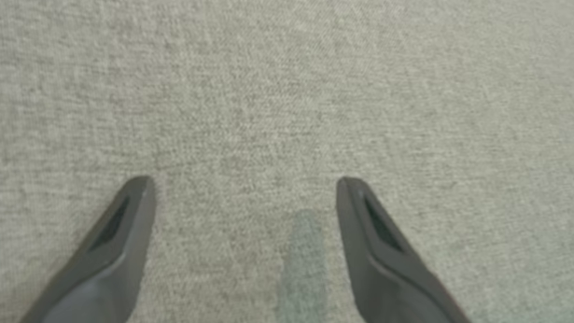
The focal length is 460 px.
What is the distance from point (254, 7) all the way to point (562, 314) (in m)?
0.14

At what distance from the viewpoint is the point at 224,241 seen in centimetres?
9.6

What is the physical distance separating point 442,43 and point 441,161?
52 mm

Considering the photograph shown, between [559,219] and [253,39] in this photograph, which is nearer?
[253,39]

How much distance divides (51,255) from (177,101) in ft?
0.14

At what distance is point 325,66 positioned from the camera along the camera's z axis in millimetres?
133

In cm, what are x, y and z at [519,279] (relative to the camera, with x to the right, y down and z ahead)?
(7.2, 3.7, 15.0)

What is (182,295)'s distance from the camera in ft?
0.29

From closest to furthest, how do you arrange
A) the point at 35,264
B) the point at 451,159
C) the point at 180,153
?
the point at 35,264
the point at 180,153
the point at 451,159

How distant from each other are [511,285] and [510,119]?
2.62 inches

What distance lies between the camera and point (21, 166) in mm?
78

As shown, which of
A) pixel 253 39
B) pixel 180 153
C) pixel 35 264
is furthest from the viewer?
pixel 253 39

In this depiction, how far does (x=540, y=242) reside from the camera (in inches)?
6.48

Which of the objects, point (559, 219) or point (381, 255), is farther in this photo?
point (559, 219)

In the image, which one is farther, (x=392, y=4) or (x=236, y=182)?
(x=392, y=4)

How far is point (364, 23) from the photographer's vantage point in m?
0.15

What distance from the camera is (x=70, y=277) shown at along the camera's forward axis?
7.0 cm

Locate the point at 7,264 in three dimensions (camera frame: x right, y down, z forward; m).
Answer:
(-0.048, 0.018, 0.072)

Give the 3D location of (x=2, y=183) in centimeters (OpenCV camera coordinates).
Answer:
(-5.1, 0.4, 7.5)

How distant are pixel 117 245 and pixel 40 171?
21 millimetres

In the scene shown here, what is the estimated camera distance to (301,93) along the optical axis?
12.4cm

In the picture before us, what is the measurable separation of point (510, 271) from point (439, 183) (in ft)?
0.12

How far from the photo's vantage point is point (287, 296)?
0.10 meters
